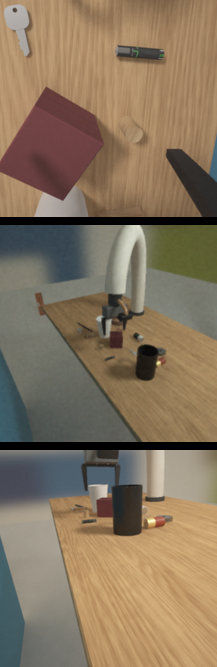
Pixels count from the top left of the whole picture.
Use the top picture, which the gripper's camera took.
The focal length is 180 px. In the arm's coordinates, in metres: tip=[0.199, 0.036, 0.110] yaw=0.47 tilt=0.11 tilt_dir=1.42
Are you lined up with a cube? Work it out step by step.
Cube: at (52, 145)
Where the gripper would land: (77, 102)
Offset right in the picture ≈ -0.020 m
Offset up in the picture ≈ -0.012 m
Picture right, in the arm's axes = (cos(yaw), sin(yaw)) = (cos(0.47), sin(0.47)) = (0.892, 0.453)
Picture up, in the arm's axes = (-sin(yaw), cos(yaw)) = (-0.453, 0.892)
Move = offset right × picture right + offset up × picture up = -0.020 × (0.892, 0.453) + (-0.012) × (-0.453, 0.892) = (-0.012, -0.020) m
New position = tip + move = (0.199, 0.036) + (-0.012, -0.020) = (0.187, 0.016) m
Length of the move = √((-0.012)² + (-0.020)²) = 0.023 m
Lined up (within 0.02 m)? 0.023 ≥ 0.02, so no
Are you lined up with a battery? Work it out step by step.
Battery: at (139, 52)
Where the gripper would land: (77, 102)
Offset right in the picture ≈ 0.056 m
Offset up in the picture ≈ 0.050 m
Picture right, in the arm's axes = (cos(yaw), sin(yaw)) = (cos(0.47), sin(0.47)) = (0.892, 0.453)
Picture up, in the arm's axes = (-sin(yaw), cos(yaw)) = (-0.453, 0.892)
Move = offset right × picture right + offset up × picture up = 0.056 × (0.892, 0.453) + 0.050 × (-0.453, 0.892) = (0.027, 0.070) m
New position = tip + move = (0.199, 0.036) + (0.027, 0.070) = (0.226, 0.106) m
Length of the move = √(0.027² + 0.070²) = 0.075 m
Lined up (within 0.02 m)? 0.075 ≥ 0.02, so no
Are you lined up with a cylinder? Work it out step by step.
Cylinder: at (130, 129)
Where the gripper would land: (77, 102)
Offset right in the picture ≈ 0.048 m
Offset up in the picture ≈ -0.019 m
Picture right, in the arm's axes = (cos(yaw), sin(yaw)) = (cos(0.47), sin(0.47)) = (0.892, 0.453)
Picture up, in the arm's axes = (-sin(yaw), cos(yaw)) = (-0.453, 0.892)
Move = offset right × picture right + offset up × picture up = 0.048 × (0.892, 0.453) + (-0.019) × (-0.453, 0.892) = (0.051, 0.005) m
New position = tip + move = (0.199, 0.036) + (0.051, 0.005) = (0.250, 0.041) m
Length of the move = √(0.051² + 0.005²) = 0.051 m
Lined up (within 0.02 m)? 0.051 ≥ 0.02, so no
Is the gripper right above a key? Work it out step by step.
Key: at (19, 24)
Where the gripper would land: (77, 102)
Offset right in the picture ≈ -0.051 m
Offset up in the picture ≈ 0.074 m
Picture right, in the arm's axes = (cos(yaw), sin(yaw)) = (cos(0.47), sin(0.47)) = (0.892, 0.453)
Picture up, in the arm's axes = (-sin(yaw), cos(yaw)) = (-0.453, 0.892)
Move = offset right × picture right + offset up × picture up = -0.051 × (0.892, 0.453) + 0.074 × (-0.453, 0.892) = (-0.079, 0.043) m
New position = tip + move = (0.199, 0.036) + (-0.079, 0.043) = (0.120, 0.079) m
Length of the move = √((-0.079)² + 0.043²) = 0.090 m
Lined up (within 0.02 m)? 0.090 ≥ 0.02, so no
